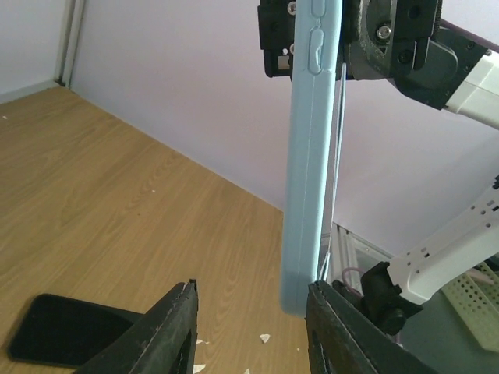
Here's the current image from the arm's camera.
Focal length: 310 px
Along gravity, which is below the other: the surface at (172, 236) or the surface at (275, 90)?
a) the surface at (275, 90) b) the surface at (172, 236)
b)
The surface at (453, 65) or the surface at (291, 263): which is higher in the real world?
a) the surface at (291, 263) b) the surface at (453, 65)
b)
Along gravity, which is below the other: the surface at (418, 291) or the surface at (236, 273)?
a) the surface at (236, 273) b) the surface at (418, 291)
a)
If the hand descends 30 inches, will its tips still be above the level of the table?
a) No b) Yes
a)
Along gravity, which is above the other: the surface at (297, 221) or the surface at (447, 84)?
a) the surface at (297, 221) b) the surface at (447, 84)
b)
